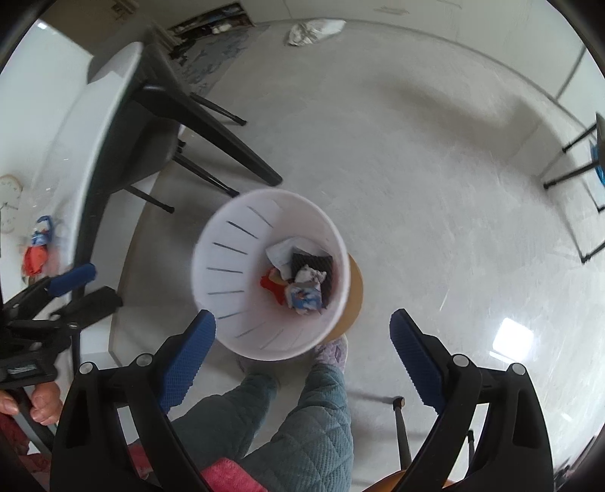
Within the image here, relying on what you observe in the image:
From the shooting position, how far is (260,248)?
48.9 centimetres

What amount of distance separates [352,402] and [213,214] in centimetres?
98.9

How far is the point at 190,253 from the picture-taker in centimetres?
102.1

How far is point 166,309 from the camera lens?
1021 mm

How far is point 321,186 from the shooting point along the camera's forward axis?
0.880 meters

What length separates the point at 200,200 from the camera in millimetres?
1049

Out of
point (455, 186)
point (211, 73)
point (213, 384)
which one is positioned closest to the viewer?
point (455, 186)

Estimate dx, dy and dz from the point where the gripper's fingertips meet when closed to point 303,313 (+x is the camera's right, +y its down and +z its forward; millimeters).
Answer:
(1, 96, 349)

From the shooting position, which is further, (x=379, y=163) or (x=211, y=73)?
(x=211, y=73)

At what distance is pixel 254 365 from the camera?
81.4 centimetres

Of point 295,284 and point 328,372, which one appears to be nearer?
point 295,284

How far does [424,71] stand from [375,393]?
1.500 metres

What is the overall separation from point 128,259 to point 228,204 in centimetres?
127.9

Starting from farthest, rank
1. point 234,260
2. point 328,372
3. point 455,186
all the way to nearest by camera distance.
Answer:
point 455,186
point 328,372
point 234,260

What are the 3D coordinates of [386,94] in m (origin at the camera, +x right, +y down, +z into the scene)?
(0.394, -0.725, 0.861)

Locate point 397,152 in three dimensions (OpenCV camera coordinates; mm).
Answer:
(379, -386, 814)

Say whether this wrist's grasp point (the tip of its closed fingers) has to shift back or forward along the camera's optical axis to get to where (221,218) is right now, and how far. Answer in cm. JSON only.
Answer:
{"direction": "forward", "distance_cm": 23.4}

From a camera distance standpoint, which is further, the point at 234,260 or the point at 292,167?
the point at 292,167

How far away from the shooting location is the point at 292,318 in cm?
47.1

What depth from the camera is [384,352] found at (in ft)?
2.385

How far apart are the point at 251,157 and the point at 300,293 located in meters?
0.476

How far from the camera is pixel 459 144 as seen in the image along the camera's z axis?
2.436ft

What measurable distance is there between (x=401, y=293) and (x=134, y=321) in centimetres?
142.3

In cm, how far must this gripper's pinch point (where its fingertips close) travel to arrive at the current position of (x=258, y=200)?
26.9

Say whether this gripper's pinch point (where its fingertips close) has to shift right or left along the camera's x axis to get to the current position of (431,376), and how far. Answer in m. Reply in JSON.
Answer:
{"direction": "right", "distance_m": 0.045}

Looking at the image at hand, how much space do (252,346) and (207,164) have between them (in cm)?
103.0

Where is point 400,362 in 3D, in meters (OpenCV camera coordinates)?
(0.348, 0.400, 0.706)
